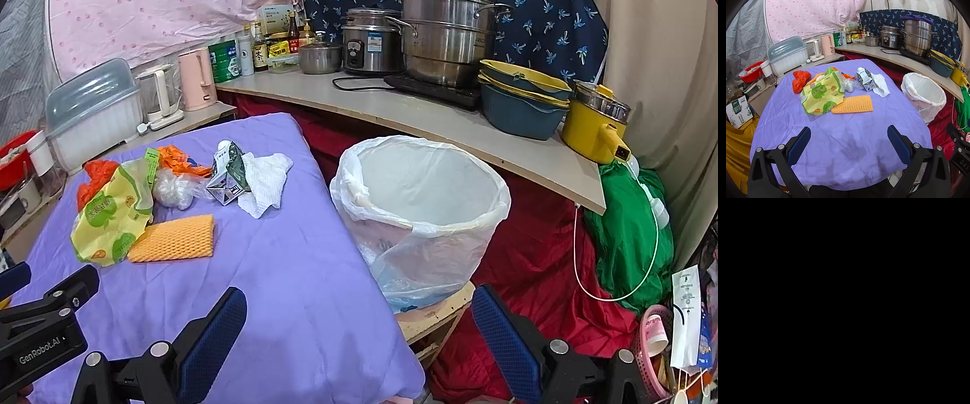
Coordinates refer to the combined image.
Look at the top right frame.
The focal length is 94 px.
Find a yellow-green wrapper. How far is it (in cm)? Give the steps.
Position in the image: (823, 94)
Edges: (804, 110), (842, 78)
Span in the image = sqrt((842 - 804)^2 + (110 - 78)^2) = 50 px
Real span: about 15.1 cm
Distance from the camera = focal length * real span / span in the image = 94 * 15.1 / 50 = 28.4 cm
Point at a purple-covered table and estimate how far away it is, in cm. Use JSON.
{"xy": [848, 137], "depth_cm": 23.8}
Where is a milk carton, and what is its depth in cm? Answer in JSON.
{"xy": [865, 81], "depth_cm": 36.0}
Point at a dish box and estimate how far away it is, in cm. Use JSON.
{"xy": [788, 55], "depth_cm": 62.6}
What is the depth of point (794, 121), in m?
0.283
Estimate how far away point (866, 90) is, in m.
0.377
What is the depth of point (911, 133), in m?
0.221
